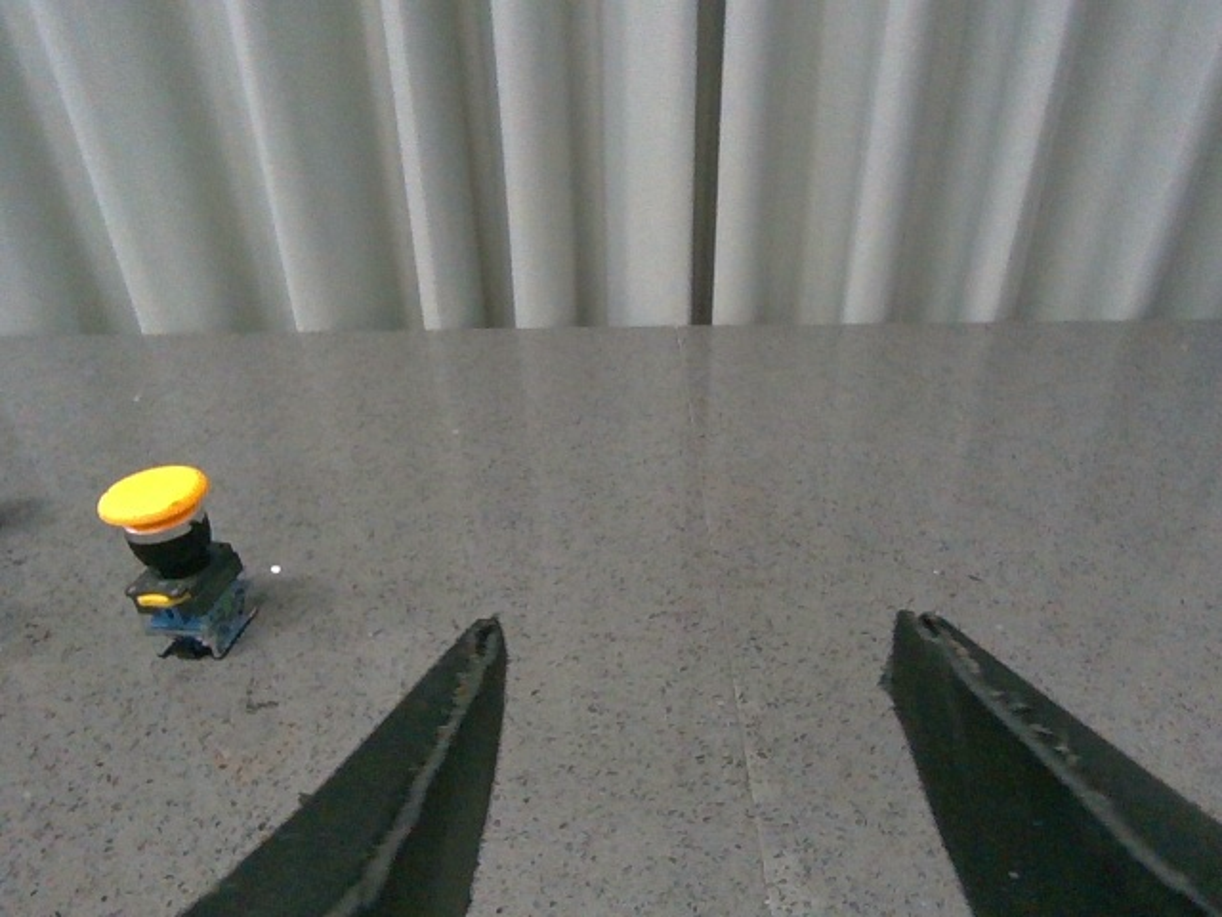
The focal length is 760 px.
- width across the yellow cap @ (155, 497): 4 centimetres
